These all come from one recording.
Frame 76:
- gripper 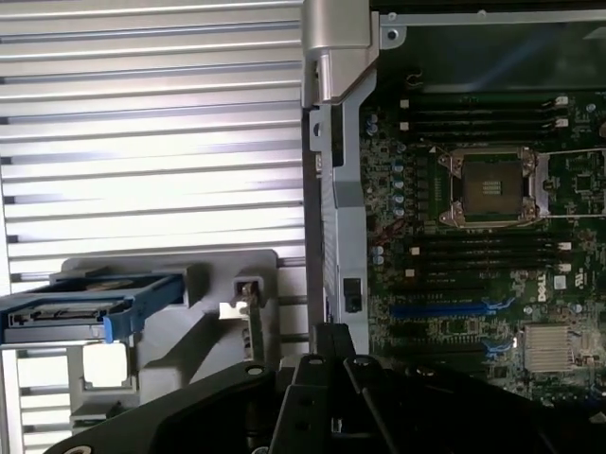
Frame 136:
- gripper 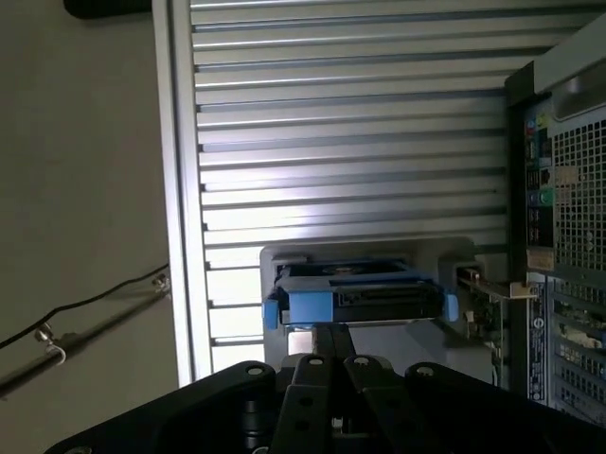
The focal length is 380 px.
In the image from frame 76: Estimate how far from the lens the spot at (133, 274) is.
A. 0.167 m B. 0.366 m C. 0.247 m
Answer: B.
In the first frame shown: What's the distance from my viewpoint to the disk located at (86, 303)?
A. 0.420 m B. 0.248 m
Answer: B.
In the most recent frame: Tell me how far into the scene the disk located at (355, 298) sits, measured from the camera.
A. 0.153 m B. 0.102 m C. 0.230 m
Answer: C.
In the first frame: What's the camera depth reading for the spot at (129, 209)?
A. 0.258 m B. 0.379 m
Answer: B.
